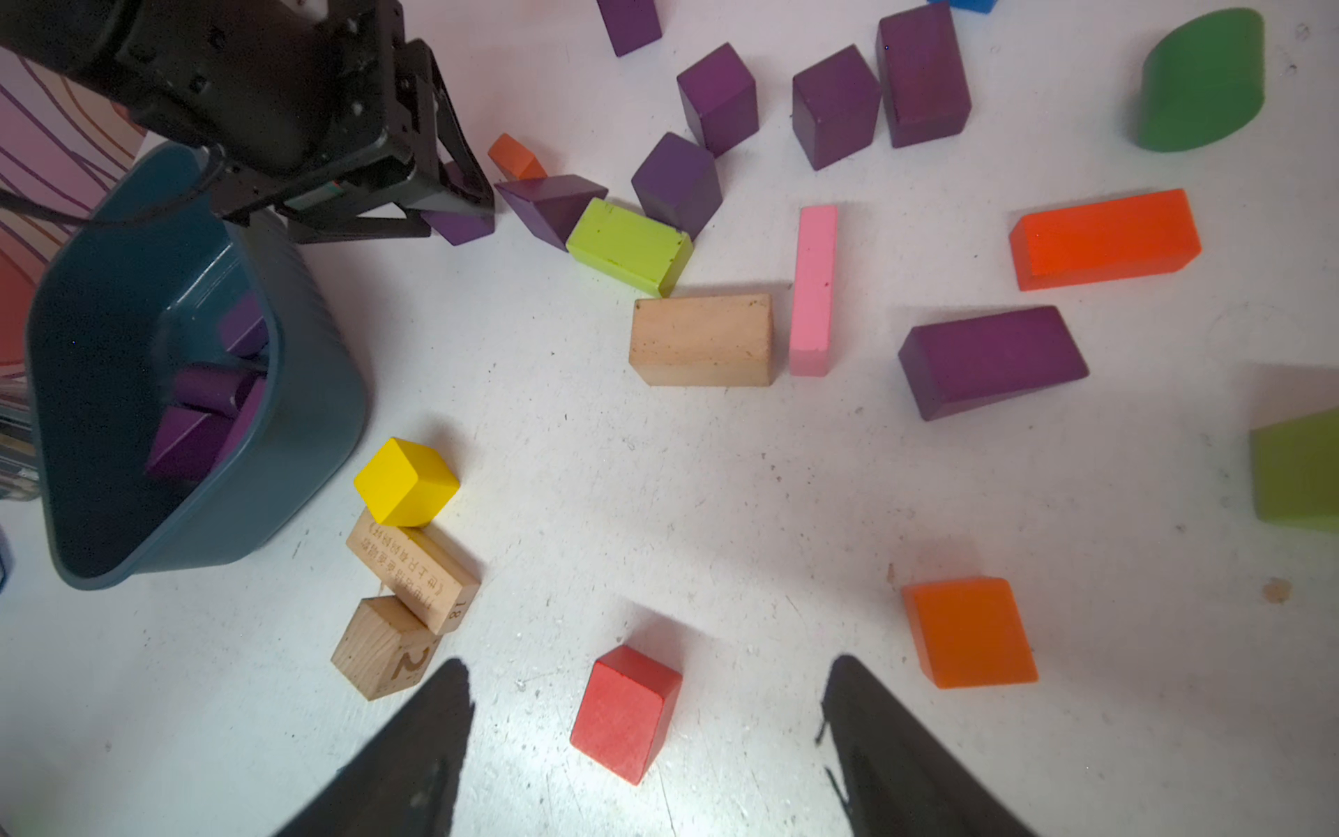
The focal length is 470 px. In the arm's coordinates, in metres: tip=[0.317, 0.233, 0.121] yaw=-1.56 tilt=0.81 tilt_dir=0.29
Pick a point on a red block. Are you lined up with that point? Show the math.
Red block: at (628, 714)
Spot straight below the gripper: (725, 630)
Error right in the image ≈ -0.033 m
Error up in the image ≈ -0.026 m
Image right, in the arm's axes = (cos(yaw), sin(yaw)) = (cos(-1.56), sin(-1.56)) = (0.011, -1.000)
Image up, in the arm's axes = (-sin(yaw), cos(yaw)) = (1.000, 0.011)
Move = error right × image right + error up × image up = -0.033 × (0.011, -1.000) + (-0.026) × (1.000, 0.011) = (-0.026, 0.033) m
Target = tip + move = (0.317, 0.233) + (-0.026, 0.033) = (0.291, 0.266) m
Distance to move = √((-0.026)² + 0.033²) = 0.042 m
Lined up (within 0.02 m)? 0.042 ≥ 0.02, so no
